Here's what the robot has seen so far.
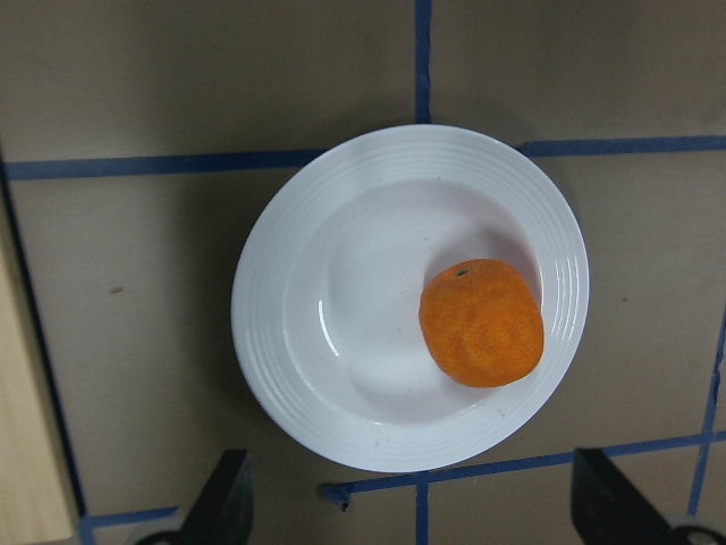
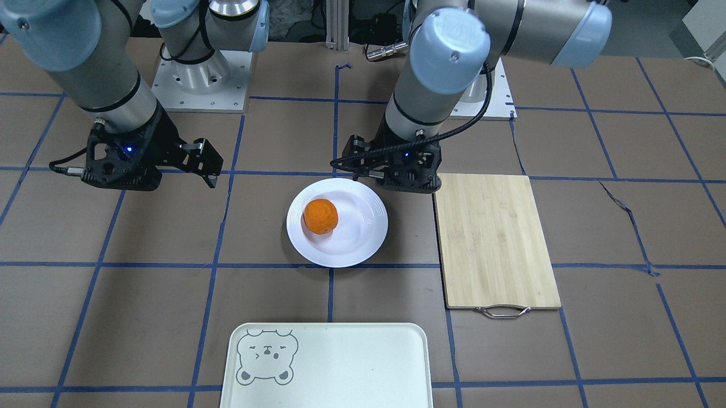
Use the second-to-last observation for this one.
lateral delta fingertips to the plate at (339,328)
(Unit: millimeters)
left 31 mm
